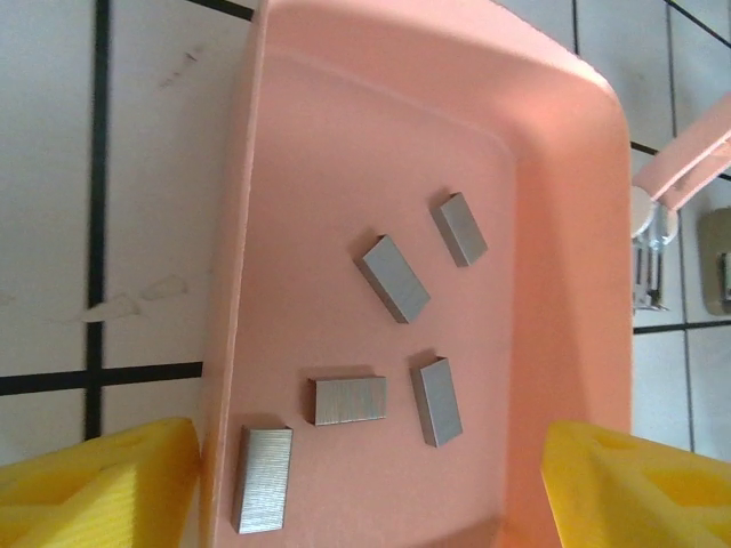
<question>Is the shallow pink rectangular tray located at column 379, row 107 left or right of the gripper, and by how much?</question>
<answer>It's 0.4 centimeters right.</answer>
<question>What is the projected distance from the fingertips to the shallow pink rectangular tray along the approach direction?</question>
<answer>9.1 centimeters more.</answer>
